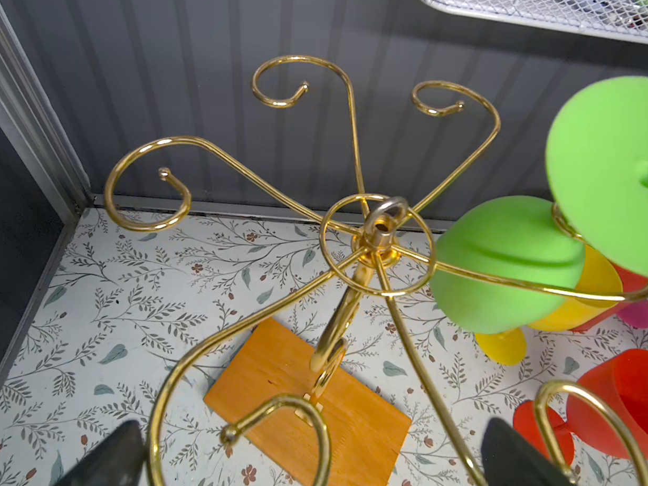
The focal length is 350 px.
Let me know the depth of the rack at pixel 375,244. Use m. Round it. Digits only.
0.17
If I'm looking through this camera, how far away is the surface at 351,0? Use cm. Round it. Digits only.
37
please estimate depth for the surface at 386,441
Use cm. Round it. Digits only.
41
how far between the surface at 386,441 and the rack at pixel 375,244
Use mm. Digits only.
319
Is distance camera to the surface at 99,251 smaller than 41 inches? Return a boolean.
true
